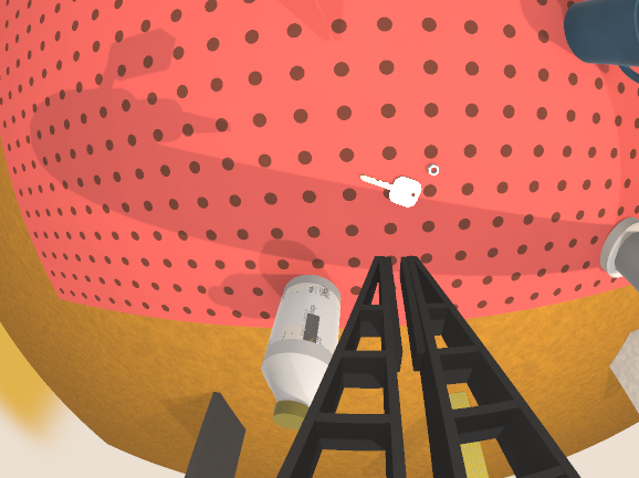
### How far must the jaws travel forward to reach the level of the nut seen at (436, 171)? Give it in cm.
approximately 19.4 cm

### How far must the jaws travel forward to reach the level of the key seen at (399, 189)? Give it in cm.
approximately 19.4 cm

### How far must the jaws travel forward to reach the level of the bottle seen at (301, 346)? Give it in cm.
approximately 9.1 cm

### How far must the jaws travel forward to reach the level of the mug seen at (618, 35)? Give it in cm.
approximately 12.2 cm

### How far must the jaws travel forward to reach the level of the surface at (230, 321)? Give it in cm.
approximately 19.3 cm

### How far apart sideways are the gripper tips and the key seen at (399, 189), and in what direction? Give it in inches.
0.9 in to the right

